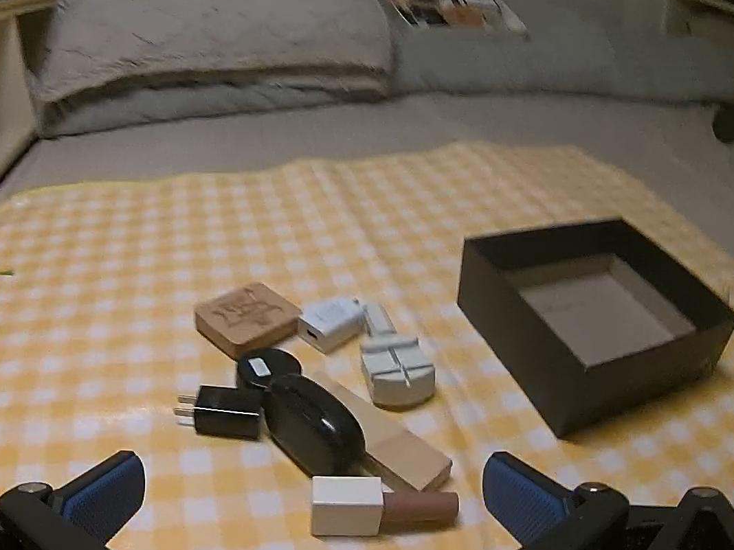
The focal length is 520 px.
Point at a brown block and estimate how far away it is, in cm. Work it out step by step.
Position in the image: (251, 316)
Opposite edges: (206, 336), (290, 302)
Apparent span = √((290 − 206)² + (336 − 302)²) = 91 px
True span ≈ 7.9 cm
Depth = focal length × true span ÷ apparent span = 520 × 7.9 ÷ 91 = 45.1 cm
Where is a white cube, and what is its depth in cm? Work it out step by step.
Position in the image: (347, 506)
Opposite edges: (312, 506), (383, 506)
Apparent span = 383 − 312 = 71 px
True span ≈ 3.8 cm
Depth = focal length × true span ÷ apparent span = 520 × 3.8 ÷ 71 = 27.8 cm
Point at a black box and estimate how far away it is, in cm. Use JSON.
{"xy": [595, 320], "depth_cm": 42.6}
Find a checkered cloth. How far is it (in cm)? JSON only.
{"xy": [68, 367], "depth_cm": 38.9}
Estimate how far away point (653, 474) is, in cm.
29.6
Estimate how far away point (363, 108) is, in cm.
94.5
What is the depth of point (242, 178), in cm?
69.2
